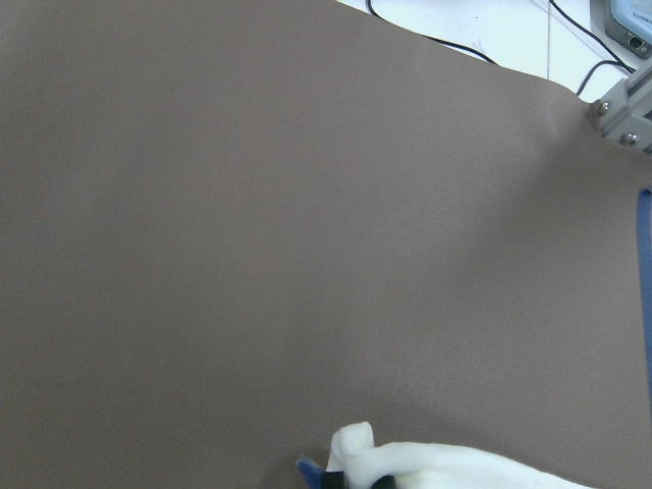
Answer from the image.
Taking depth into account, what's the distance between the spot at (534, 230) and the spot at (440, 252), in cm? Use a full sentence. -> The vector from the spot at (534, 230) to the spot at (440, 252) has a length of 6.2 cm.
For this image, determine the depth of the spot at (350, 183). (Unit: cm) Use a full sentence. -> Measured from the camera, the spot at (350, 183) is 24.1 cm away.
State how much farther from the camera the spot at (534, 230) is than the spot at (154, 213). (Unit: cm) Use a full sentence. -> Along the optical axis, the spot at (534, 230) is offset behind the spot at (154, 213) by 5.2 cm.
Quick one: depth of the spot at (440, 252), in cm? Use a full sentence. -> The spot at (440, 252) sits 23.7 cm from the camera.
For this image, determine the depth of the spot at (493, 209). (Unit: cm) Use a full sentence. -> The distance from the camera to the spot at (493, 209) comes out to 25.8 cm.
From where this photo was taken, how far away is the spot at (32, 39), in cm? Use a full sentence. -> The z-distance from the camera to the spot at (32, 39) is 23.0 cm.
I'd like the distance from the camera to the spot at (561, 322). (Unit: cm) Use a full sentence. -> The spot at (561, 322) is at a depth of 23.7 cm.
